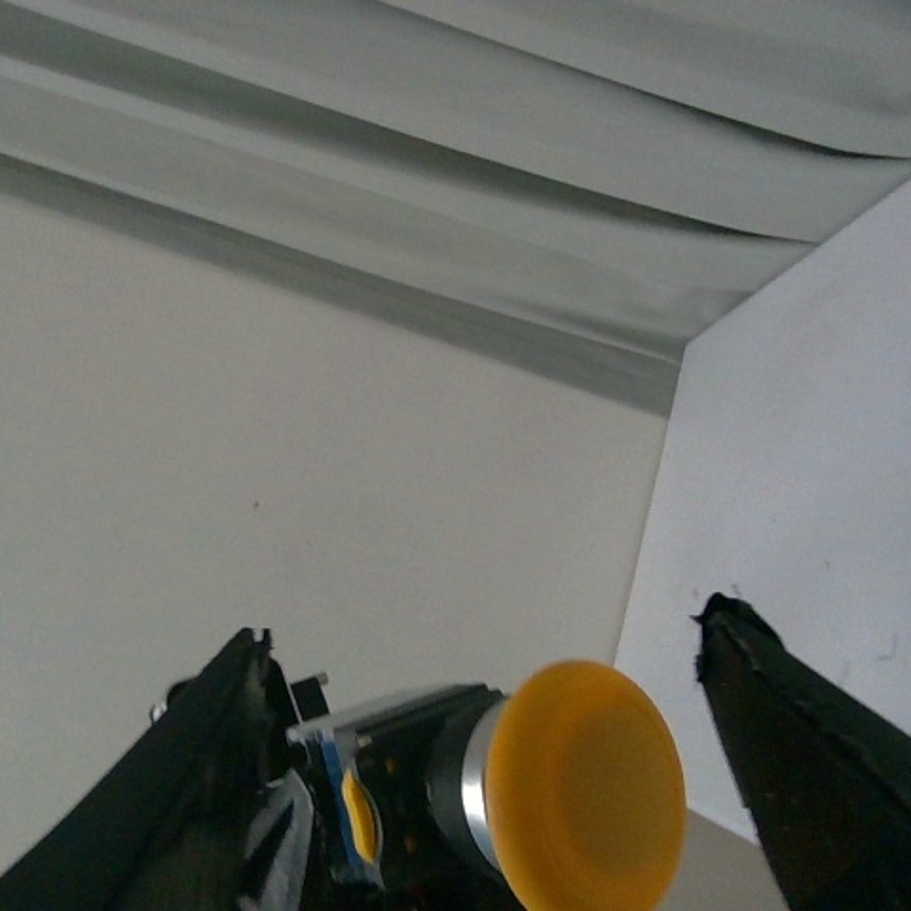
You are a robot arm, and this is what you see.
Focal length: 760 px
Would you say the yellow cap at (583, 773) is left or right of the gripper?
right
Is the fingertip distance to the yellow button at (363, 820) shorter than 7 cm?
yes
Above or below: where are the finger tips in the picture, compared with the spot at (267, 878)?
above
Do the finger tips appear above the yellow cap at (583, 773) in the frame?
yes
